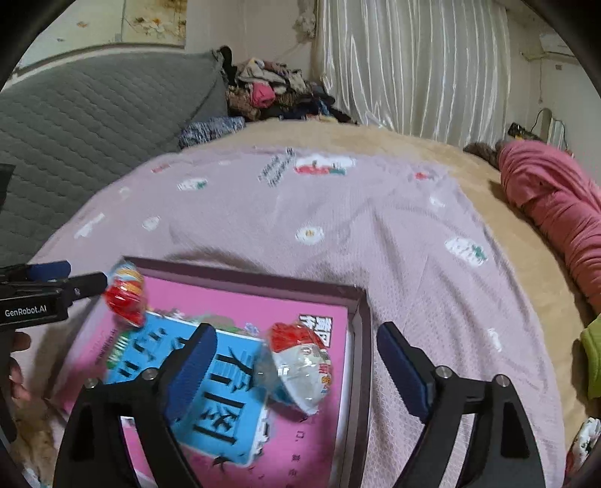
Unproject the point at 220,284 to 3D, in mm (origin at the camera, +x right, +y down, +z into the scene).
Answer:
(-84, 24, 238)

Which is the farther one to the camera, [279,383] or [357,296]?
[357,296]

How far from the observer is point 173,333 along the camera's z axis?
0.20 m

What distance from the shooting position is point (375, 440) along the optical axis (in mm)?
128

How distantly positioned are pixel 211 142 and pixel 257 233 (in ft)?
2.67

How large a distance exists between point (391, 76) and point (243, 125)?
5.127 feet

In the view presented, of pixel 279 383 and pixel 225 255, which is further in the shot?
pixel 225 255

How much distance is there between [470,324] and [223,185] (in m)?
0.47

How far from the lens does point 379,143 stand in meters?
0.78

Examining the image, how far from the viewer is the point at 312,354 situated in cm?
14.0

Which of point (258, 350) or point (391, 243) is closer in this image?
point (258, 350)

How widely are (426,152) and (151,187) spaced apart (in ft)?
3.22

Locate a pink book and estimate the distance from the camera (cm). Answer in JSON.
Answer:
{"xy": [240, 300], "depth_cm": 23.0}

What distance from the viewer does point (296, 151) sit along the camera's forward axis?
60.4 cm

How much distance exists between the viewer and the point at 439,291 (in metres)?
0.23

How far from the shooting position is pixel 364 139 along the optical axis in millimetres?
836

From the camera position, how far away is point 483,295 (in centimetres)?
21.7

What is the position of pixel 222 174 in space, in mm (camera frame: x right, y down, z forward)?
(-173, -200, 477)
